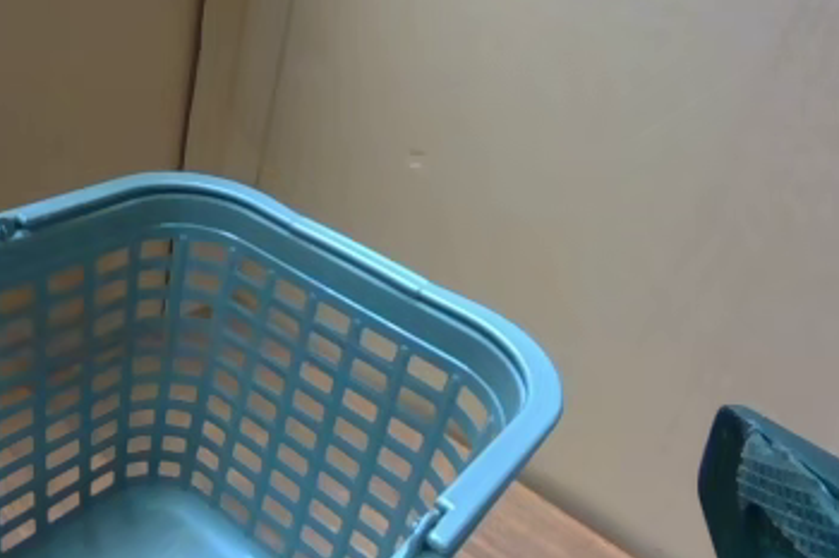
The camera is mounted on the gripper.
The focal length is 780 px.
Q: Determine the left-right offset of the grey-blue basket at 264,223 from the fingertips. (in inches)
A: left by 1.3 inches
Q: how far forward along the gripper's pointing direction is the grey-blue basket at 264,223 relative to the finger tips
(in inches)
A: about 14.8 inches
